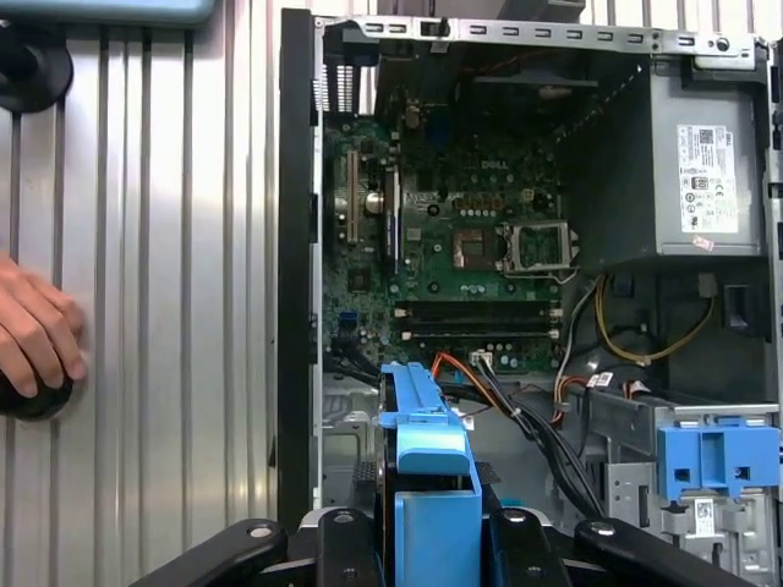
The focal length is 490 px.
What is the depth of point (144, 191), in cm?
46.7
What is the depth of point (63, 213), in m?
0.460
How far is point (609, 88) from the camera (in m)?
0.381
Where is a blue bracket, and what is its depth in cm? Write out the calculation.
Pixel: (727, 457)
Endpoints: (716, 423), (719, 492)
Size in the image = √((719 − 716)² + (492 − 423)²) = 69 px
Real size ≈ 4.5 cm
Distance from the camera = focal length × real size / size in the image = 490 × 4.5 / 69 = 32.0 cm
